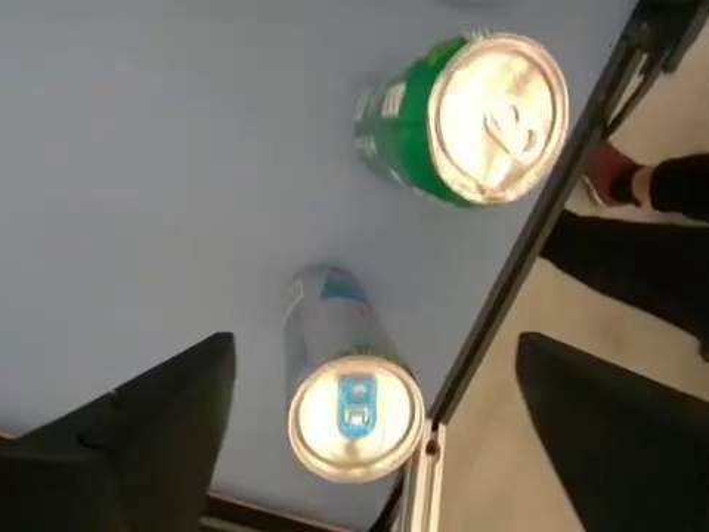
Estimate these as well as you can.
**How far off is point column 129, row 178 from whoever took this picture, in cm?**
26.2 cm

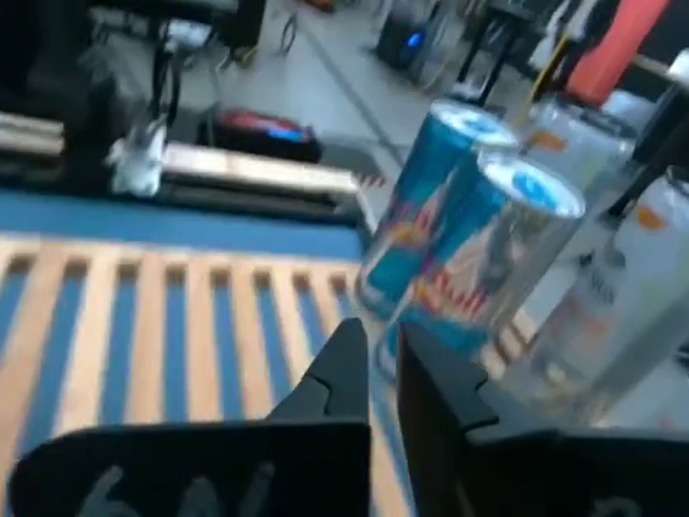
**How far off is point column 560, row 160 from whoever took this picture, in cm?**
26.1 cm

